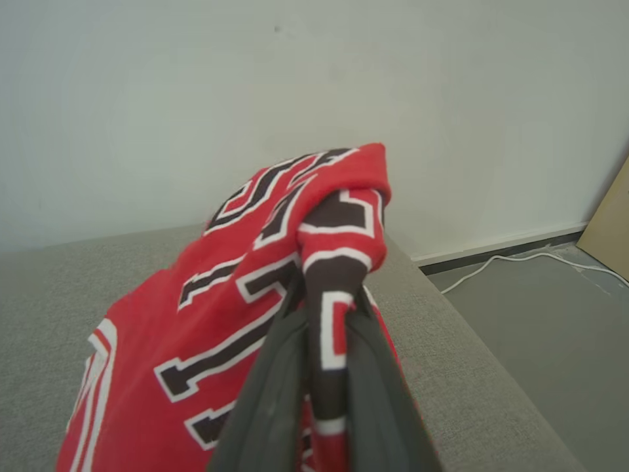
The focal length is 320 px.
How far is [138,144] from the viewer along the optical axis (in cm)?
43.6

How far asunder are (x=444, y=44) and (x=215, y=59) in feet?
0.939

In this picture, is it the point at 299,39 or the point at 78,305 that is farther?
the point at 299,39

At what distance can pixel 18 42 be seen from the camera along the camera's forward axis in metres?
0.357

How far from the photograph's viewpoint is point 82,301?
0.248m

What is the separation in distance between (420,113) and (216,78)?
27.5cm

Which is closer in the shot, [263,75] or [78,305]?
[78,305]

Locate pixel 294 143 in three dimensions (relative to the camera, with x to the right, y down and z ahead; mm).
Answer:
(-27, -129, 466)

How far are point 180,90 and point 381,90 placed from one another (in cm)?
25.2

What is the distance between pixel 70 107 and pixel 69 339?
30.5 centimetres

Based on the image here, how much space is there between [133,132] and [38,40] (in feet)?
0.394

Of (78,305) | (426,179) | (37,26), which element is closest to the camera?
(78,305)

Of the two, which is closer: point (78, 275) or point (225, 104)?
point (78, 275)

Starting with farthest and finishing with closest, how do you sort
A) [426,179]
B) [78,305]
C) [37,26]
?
[426,179]
[37,26]
[78,305]

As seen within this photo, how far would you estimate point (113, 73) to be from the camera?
389 mm

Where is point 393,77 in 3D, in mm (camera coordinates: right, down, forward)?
(104, -209, 435)

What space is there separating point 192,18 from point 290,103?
136 mm

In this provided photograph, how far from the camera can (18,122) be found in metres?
0.398

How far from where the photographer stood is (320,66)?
1.369 feet

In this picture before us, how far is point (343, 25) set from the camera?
396 millimetres

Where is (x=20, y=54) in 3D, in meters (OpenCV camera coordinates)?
(-0.312, -0.193, 0.363)

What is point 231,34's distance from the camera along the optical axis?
1.266 ft

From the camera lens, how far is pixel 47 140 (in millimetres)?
414
